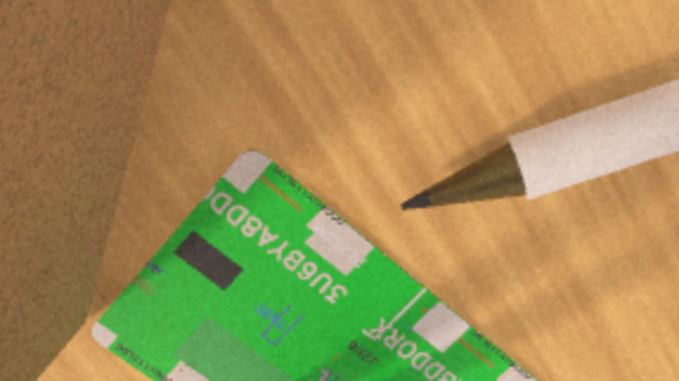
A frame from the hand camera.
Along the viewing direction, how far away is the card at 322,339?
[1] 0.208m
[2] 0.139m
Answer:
2
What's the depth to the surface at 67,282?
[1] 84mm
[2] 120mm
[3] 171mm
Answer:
2
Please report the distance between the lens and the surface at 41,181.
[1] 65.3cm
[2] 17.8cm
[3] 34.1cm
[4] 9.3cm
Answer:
4
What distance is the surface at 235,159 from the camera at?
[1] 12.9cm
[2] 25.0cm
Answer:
1
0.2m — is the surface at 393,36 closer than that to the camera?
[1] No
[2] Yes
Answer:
2
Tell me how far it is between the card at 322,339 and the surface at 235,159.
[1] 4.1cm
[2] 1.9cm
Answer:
1
